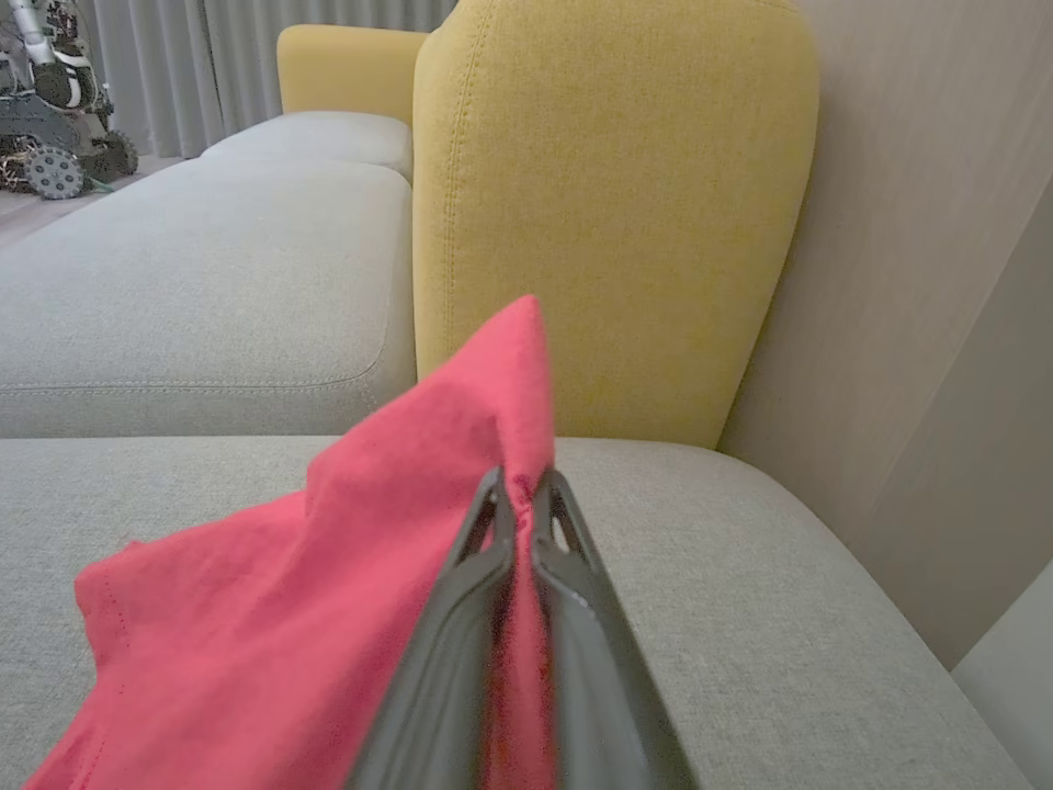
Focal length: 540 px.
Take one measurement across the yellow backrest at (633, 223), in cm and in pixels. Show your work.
Physical size ≈ 30.1 cm
Opposite edges: (415, 223), (793, 223)
Size in pixels = 793 − 415 = 378 px
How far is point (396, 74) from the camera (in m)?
2.255
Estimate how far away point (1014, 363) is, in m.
0.329
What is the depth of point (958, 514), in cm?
40.0
